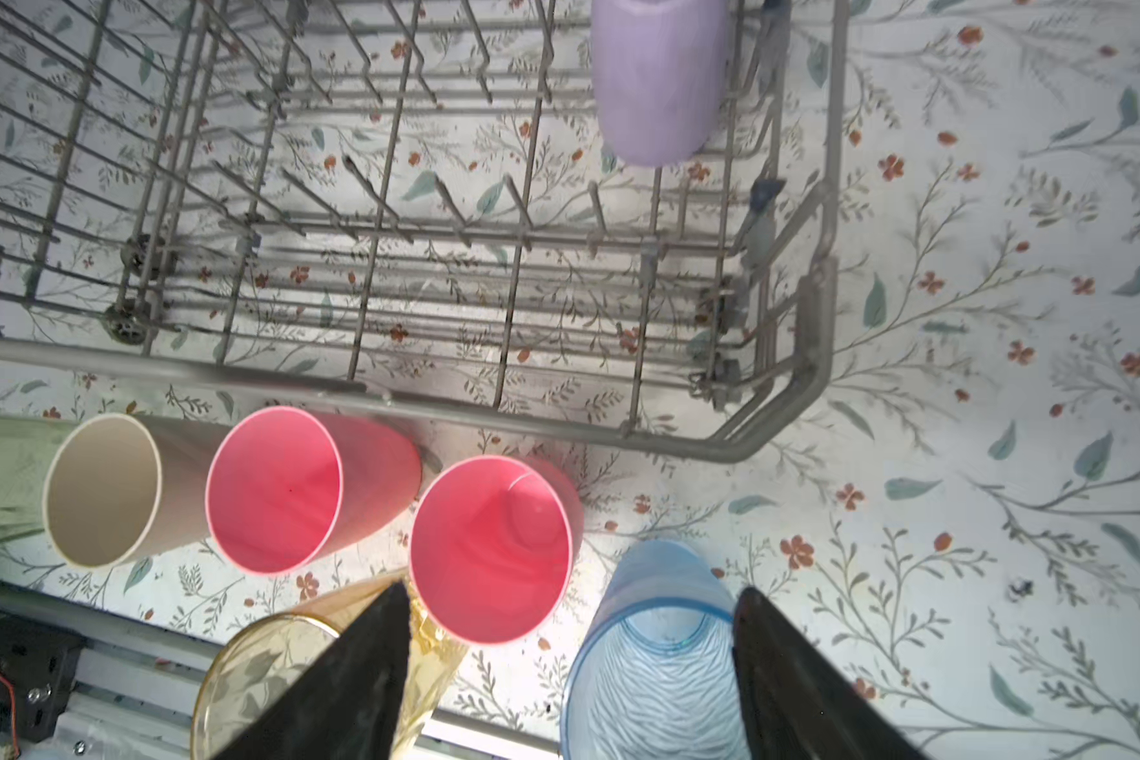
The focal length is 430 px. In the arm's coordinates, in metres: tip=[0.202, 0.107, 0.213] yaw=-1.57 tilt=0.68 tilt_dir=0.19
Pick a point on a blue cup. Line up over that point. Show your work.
Blue cup: at (650, 655)
Where the gripper would land: (624, 512)
Offset right in the picture ≈ 0.015 m
Offset up in the picture ≈ -0.080 m
Picture right, in the arm's axes = (cos(yaw), sin(yaw)) = (cos(-1.57), sin(-1.57)) = (0.001, -1.000)
Picture up, in the arm's axes = (-sin(yaw), cos(yaw)) = (1.000, 0.001)
Move = offset right · picture right + offset up · picture up = 0.015 · (0.001, -1.000) + (-0.080) · (1.000, 0.001) = (-0.080, -0.015) m
Goal = tip + move = (0.202, 0.107) + (-0.080, -0.015) = (0.122, 0.092) m
Length of the move = √((-0.080)² + (-0.015)²) = 0.081 m
Lined up before the move (within 0.02 m)? 0.081 ≥ 0.02, so no
